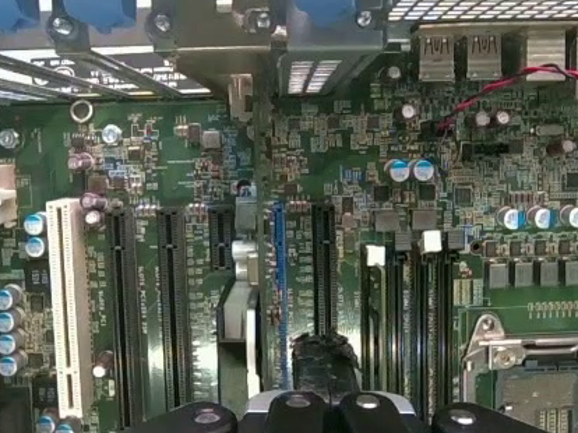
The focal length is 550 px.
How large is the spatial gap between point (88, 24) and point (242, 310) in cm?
9.0

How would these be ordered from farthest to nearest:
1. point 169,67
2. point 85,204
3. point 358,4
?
point 85,204 > point 169,67 > point 358,4

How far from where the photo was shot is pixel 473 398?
233 millimetres

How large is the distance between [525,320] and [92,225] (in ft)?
0.596

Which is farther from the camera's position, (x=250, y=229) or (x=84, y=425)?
(x=84, y=425)

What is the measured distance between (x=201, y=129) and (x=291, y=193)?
4.4 cm

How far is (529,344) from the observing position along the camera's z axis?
23.0 cm

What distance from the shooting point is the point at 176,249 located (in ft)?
0.729

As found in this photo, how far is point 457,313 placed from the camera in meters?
0.229

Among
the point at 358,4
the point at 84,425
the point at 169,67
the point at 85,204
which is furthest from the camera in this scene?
the point at 84,425

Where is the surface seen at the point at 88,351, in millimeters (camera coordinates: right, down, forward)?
(-81, 54, 226)

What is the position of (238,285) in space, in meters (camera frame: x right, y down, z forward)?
(-0.015, 0.021, 0.169)

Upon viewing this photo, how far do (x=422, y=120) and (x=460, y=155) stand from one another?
2.1cm

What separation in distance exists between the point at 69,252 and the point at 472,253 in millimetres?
161

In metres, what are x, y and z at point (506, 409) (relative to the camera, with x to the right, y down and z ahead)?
(0.091, 0.081, 0.233)

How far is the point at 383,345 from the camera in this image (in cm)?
22.8

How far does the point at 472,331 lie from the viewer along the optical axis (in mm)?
230

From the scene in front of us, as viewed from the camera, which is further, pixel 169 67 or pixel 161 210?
pixel 161 210

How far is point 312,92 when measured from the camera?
0.210m

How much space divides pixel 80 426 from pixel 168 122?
130mm

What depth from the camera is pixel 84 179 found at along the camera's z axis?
22.1 cm

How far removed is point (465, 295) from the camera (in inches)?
8.99

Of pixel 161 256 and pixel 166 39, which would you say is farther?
pixel 161 256
